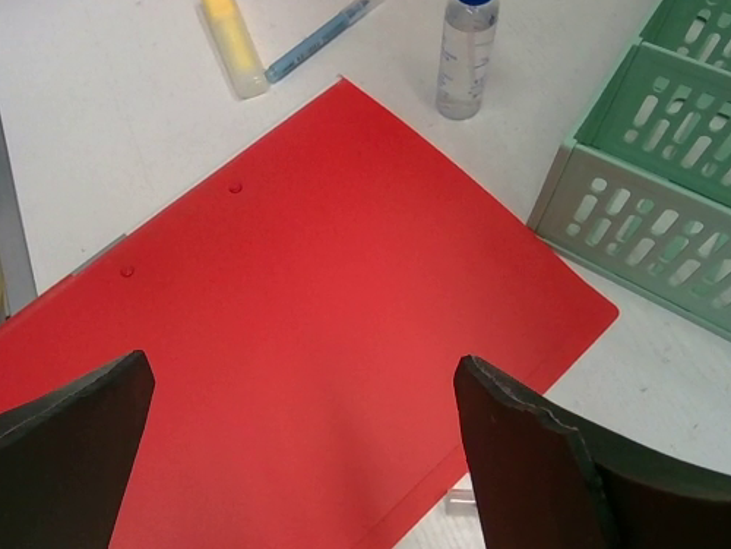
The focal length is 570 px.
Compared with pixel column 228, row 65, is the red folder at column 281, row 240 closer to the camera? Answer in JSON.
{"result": true}
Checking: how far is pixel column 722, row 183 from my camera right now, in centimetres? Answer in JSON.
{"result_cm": 35.8}
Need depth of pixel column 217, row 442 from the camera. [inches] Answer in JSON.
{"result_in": 12.0}
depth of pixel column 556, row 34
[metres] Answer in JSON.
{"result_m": 0.448}
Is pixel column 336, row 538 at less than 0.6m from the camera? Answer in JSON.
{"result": true}
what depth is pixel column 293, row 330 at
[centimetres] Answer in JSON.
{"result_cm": 33.2}
